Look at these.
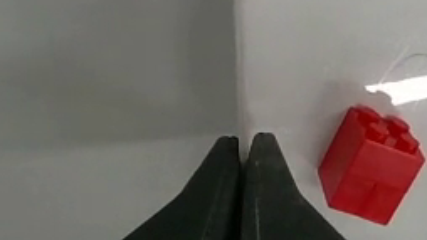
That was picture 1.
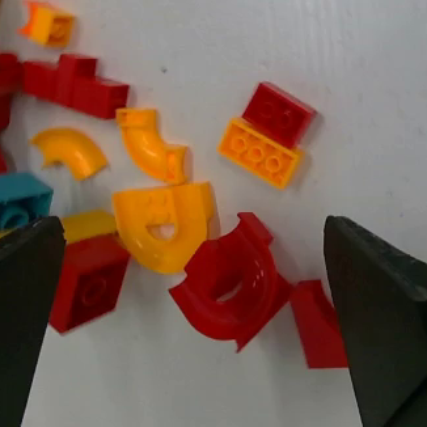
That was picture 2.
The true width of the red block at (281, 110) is 1.0 inches.
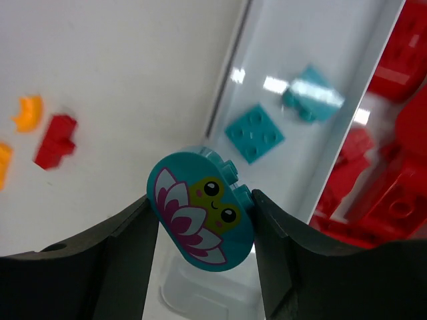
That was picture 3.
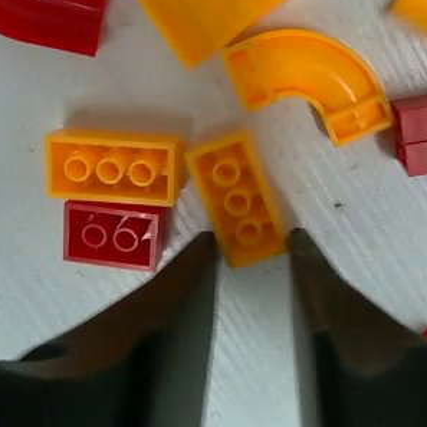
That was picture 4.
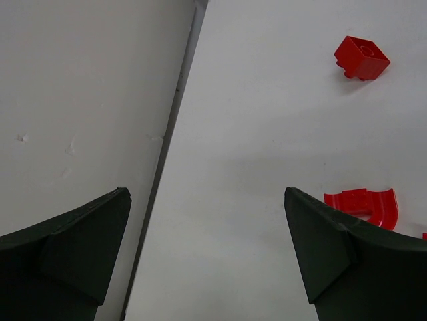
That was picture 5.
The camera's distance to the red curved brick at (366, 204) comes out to 7.6 inches.
